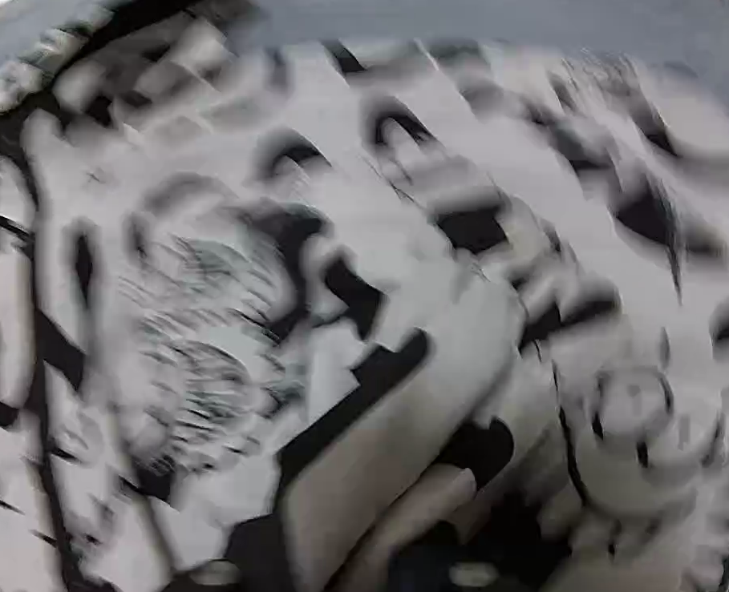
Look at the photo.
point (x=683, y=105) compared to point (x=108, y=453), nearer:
Point (x=108, y=453)
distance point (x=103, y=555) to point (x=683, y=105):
30.3 centimeters
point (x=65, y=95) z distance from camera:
23.4 centimeters
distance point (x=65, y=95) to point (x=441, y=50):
21.2 centimeters
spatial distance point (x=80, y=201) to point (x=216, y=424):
15.4 centimeters
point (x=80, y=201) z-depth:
21.8 centimeters
